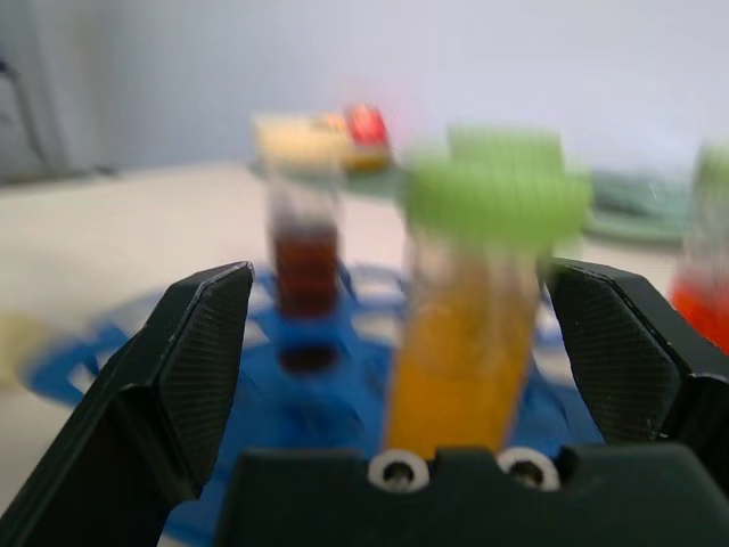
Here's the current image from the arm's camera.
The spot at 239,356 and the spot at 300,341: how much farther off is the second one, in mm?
86 mm.
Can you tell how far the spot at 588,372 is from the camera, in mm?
83 mm.
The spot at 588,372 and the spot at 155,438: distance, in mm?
74 mm.
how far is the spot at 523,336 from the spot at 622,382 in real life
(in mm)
17 mm.
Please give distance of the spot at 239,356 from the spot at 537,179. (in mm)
63 mm.
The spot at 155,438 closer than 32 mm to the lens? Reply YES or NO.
NO.
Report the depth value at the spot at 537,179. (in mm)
67 mm.
